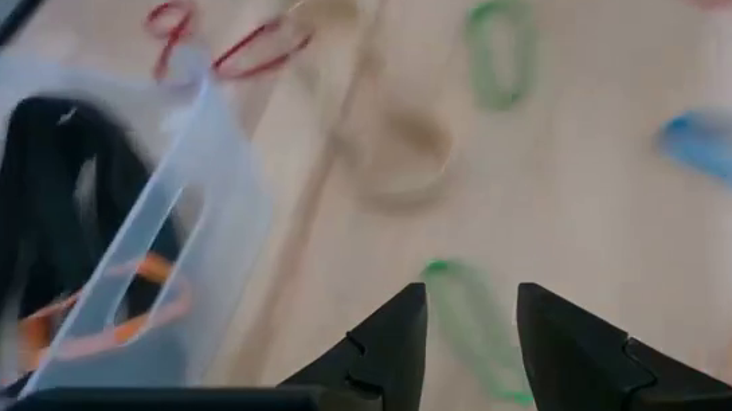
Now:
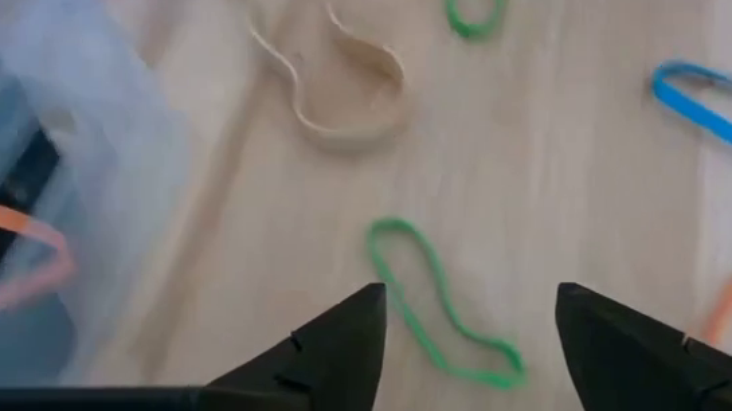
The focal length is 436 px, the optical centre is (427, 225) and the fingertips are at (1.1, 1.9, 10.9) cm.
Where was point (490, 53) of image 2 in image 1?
[519, 117]
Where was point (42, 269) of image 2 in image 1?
[172, 305]
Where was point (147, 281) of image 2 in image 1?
[240, 319]
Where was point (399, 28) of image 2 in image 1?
[442, 101]
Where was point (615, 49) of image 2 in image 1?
[629, 107]
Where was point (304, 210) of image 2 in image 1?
[368, 256]
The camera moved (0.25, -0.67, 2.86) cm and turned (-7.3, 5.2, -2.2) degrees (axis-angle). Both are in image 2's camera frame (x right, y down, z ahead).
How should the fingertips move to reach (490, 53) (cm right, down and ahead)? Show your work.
In image 1: (519, 117)
Lens distortion: small
With the camera's turn undone = (519, 117) rotated by (7.3, -5.2, 2.2) degrees = (486, 61)
Disparity in y = 61 - 53 = 8 px, too small to triangulate
Depth ≈ 19.1 cm
Right of the camera = (x - centre x) × depth / focal length = (490 - 427) × 19.1 / 436 = 2.8 cm
Down from the camera = (y - centre y) × depth / focal length = (53 - 225) × 19.1 / 436 = -7.5 cm
Offset = (right, down, depth) - fingertips = (2.8, -7.5, 19.1) - (1.1, 1.9, 10.9) = (1.7, -9.4, 8.2) cm
Between the fingers? no
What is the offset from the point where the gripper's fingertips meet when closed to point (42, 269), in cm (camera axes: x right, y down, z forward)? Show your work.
In image 1: (172, 305)
Lens distortion: small
With the camera's turn undone = (172, 305) rotated by (7.3, -5.2, 2.2) degrees = (118, 241)
Disparity in x = 118 - 42 = 76 px
Pixels from centre = 118 - 427 = -309 px
Depth = (focal length × move right - pixels from centre × move ahead) / disparity = (436 × 0.25 - (-309) × 2.86) / 76 = (109 - (-883.74)) / 76 = 992.74 / 76 = 13.1 cm
Right of the camera = (x - centre x) × depth / focal length = (42 - 427) × 13.1 / 436 = -11.6 cm
Down from the camera = (y - centre y) × depth / focal length = (269 - 225) × 13.1 / 436 = 1.3 cm
Offset = (right, down, depth) - fingertips = (-11.6, 1.3, 13.1) - (1.1, 1.9, 10.9) = (-12.7, -0.6, 2.2) cm
Between the fingers? no
